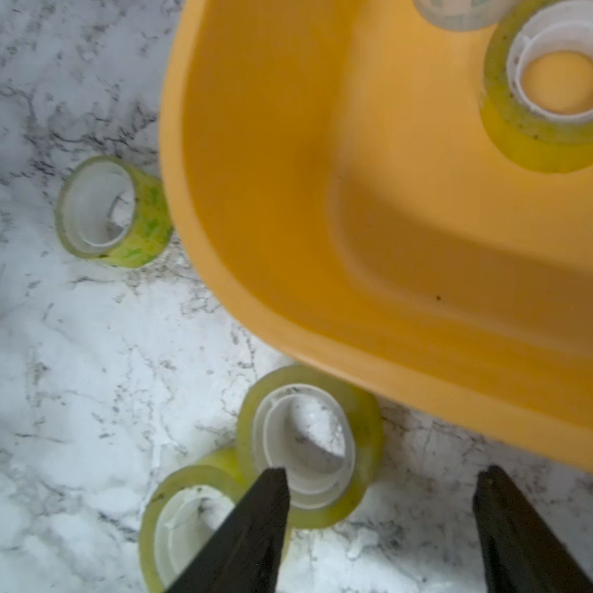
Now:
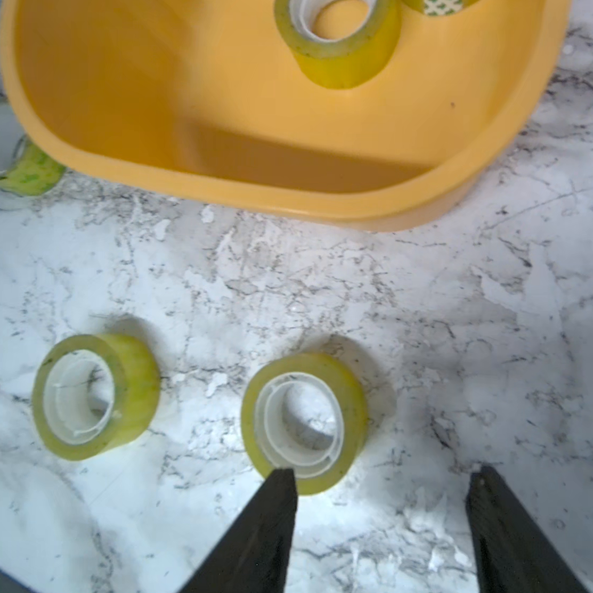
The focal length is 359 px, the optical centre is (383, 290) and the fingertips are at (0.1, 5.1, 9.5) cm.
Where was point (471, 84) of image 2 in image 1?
out of view
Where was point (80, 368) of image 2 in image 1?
[192, 503]
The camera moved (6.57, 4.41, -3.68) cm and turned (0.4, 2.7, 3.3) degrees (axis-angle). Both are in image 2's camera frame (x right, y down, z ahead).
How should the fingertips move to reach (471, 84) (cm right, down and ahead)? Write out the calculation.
In image 1: out of view, so can't triangulate
Depth ≈ 14.8 cm
Right of the camera ≈ 3.7 cm
Down from the camera ≈ -7.9 cm
From the fingertips = (right, down, depth) - fingertips = (3.7, -7.9, 14.8) - (0.1, 5.1, 9.5) = (3.6, -13.0, 5.3) cm
Is that point where the fingertips would close? no
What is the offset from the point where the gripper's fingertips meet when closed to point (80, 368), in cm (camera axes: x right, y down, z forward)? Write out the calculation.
In image 1: (192, 503)
Lens distortion: small
Corrected for the turn = (192, 503) rotated by (-0.4, -2.7, -3.3) degrees = (182, 524)
Shift in y = 524 - 368 = 156 px
Pixels from centre = 524 - 290 = 234 px
Depth = (focal length × move down - pixels from centre × move ahead) / shift = (359 × 4.41 - 234 × (-3.68)) / 156 = (1583.19 - (-861.12)) / 156 = 2444.31 / 156 = 15.7 cm
Right of the camera ≈ -13.3 cm
Down from the camera ≈ 3.2 cm
From the fingertips = (right, down, depth) - fingertips = (-13.3, 3.2, 15.7) - (0.1, 5.1, 9.5) = (-13.4, -1.9, 6.2) cm
Is that point where the fingertips would close? no
